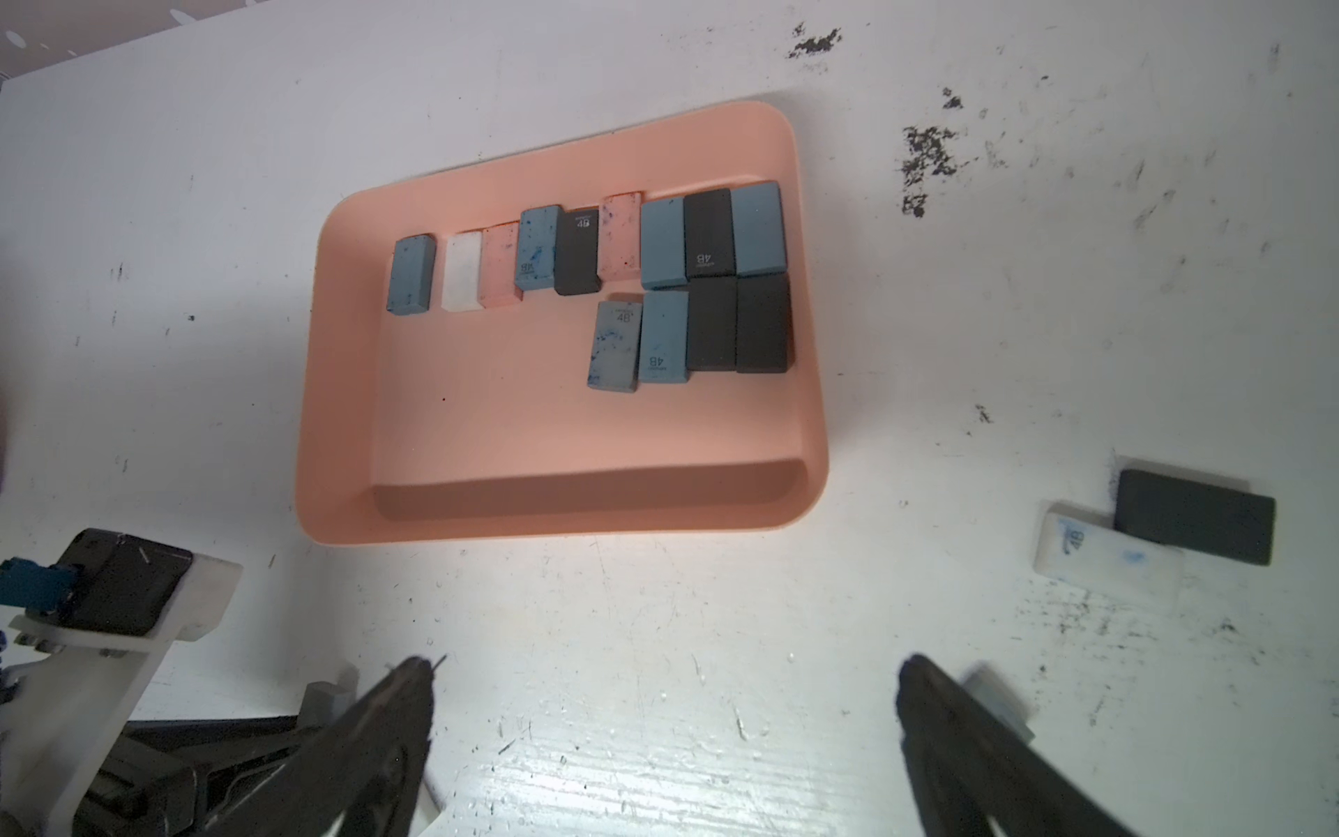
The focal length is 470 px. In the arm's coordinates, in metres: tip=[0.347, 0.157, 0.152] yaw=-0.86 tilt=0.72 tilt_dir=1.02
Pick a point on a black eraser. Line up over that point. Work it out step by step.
Black eraser: pixel (1195, 526)
Going straight down, the gripper lands at: (743, 591)
Error right in the image ≈ 0.177 m
Error up in the image ≈ 0.030 m
Image right, in the arm's axes = (cos(yaw), sin(yaw)) = (cos(-0.86), sin(-0.86)) = (0.652, -0.758)
Image up, in the arm's axes = (-sin(yaw), cos(yaw)) = (0.758, 0.652)
Move = error right × image right + error up × image up = 0.177 × (0.652, -0.758) + 0.030 × (0.758, 0.652) = (0.138, -0.115) m
Target = tip + move = (0.347, 0.157) + (0.138, -0.115) = (0.485, 0.042) m
Length of the move = √(0.138² + (-0.115)²) = 0.180 m
Already lined up (within 0.02 m)? 0.180 ≥ 0.02, so no
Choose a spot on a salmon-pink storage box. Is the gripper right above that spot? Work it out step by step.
Salmon-pink storage box: pixel (566, 521)
Going straight down, the gripper lands at: (743, 591)
Error right in the image ≈ -0.090 m
Error up in the image ≈ 0.030 m
Image right, in the arm's axes = (cos(yaw), sin(yaw)) = (cos(-0.86), sin(-0.86)) = (0.652, -0.758)
Image up, in the arm's axes = (-sin(yaw), cos(yaw)) = (0.758, 0.652)
Move = error right × image right + error up × image up = -0.090 × (0.652, -0.758) + 0.030 × (0.758, 0.652) = (-0.036, 0.088) m
Target = tip + move = (0.347, 0.157) + (-0.036, 0.088) = (0.311, 0.245) m
Length of the move = √((-0.036)² + 0.088²) = 0.095 m
Lined up (within 0.02 m)? 0.095 ≥ 0.02, so no
